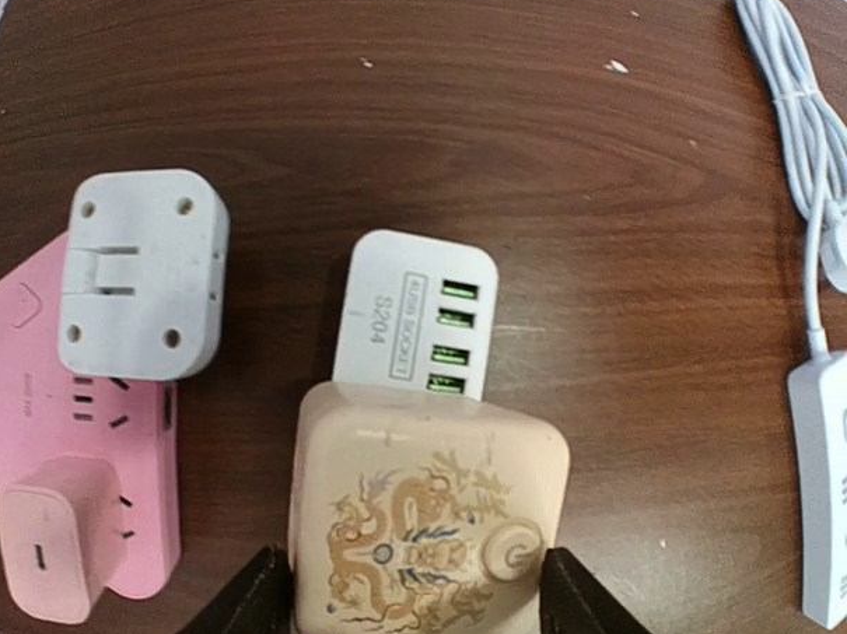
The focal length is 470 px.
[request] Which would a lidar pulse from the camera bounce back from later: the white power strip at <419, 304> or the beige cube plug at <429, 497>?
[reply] The white power strip.
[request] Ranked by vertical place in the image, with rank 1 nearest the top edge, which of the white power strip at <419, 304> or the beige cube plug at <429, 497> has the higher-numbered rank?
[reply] The beige cube plug.
